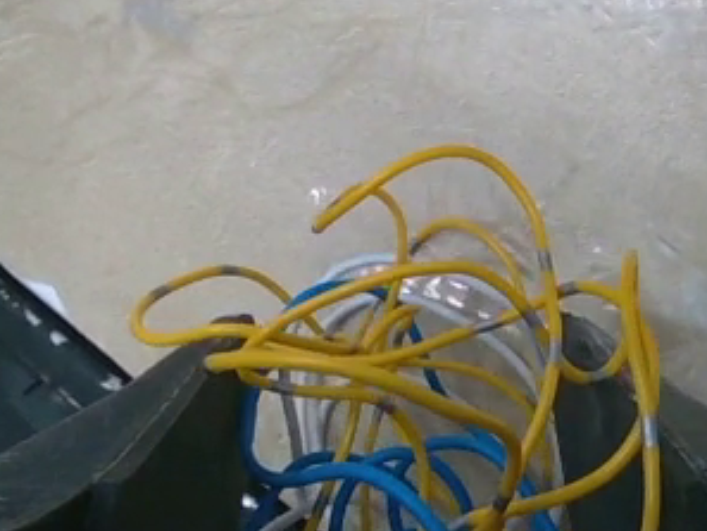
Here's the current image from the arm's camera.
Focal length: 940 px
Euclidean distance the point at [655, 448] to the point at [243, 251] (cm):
11.3
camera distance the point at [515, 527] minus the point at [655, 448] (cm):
5.8
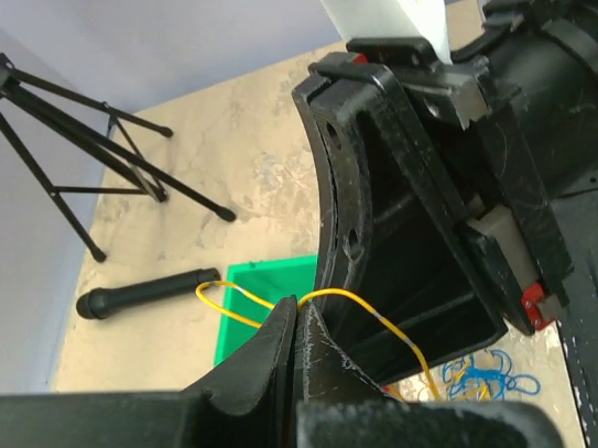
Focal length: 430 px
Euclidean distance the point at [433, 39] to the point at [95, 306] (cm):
64.7
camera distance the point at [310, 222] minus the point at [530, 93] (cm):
47.0
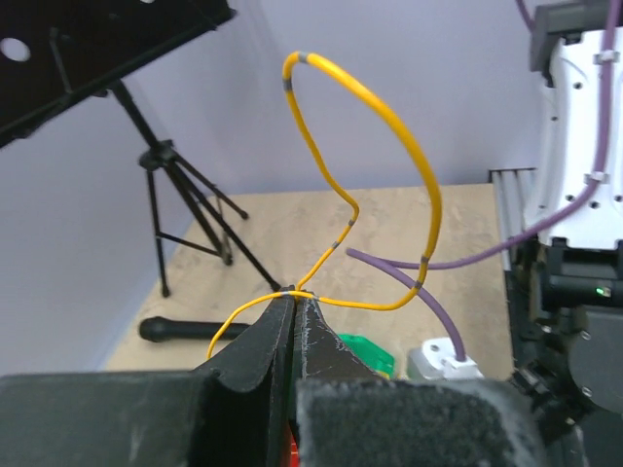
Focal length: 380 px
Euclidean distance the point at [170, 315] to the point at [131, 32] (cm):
50.5
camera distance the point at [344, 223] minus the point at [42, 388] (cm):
78.1
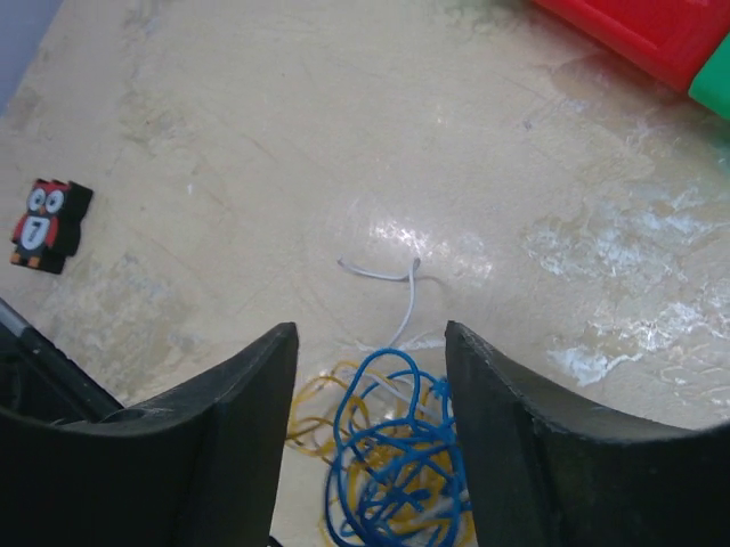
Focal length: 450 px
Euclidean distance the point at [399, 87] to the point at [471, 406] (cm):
19.9
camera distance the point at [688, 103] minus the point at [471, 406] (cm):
7.9
